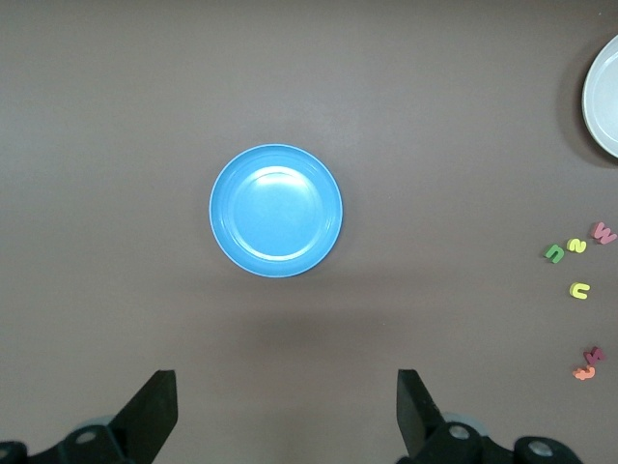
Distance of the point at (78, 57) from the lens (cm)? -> 55.3 cm
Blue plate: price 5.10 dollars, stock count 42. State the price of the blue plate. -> 5.10 dollars
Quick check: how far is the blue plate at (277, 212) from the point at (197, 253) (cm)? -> 14.3 cm
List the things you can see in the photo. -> Blue plate, white plate, colourful small letters, black gripper fingers
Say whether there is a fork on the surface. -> No, there is no fork on the surface.
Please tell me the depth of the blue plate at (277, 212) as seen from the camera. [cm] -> 56.8 cm
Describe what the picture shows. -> A blue plate sits on a plain grey-brown surface, with part of a white plate and several small colourful letter shapes to the right and black gripper fingers at the bottom edge.
